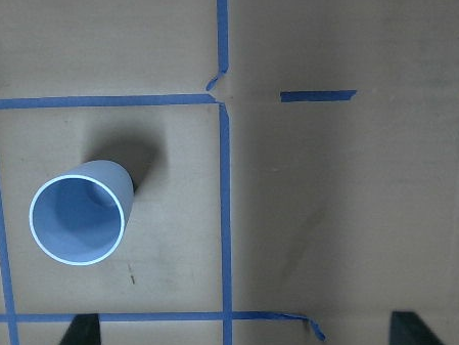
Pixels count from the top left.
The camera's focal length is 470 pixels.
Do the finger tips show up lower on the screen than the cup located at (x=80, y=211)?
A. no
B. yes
B
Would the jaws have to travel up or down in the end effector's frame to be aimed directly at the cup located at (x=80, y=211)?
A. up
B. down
B
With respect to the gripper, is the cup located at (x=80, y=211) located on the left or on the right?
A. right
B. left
B
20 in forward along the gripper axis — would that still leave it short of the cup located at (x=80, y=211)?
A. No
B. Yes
A
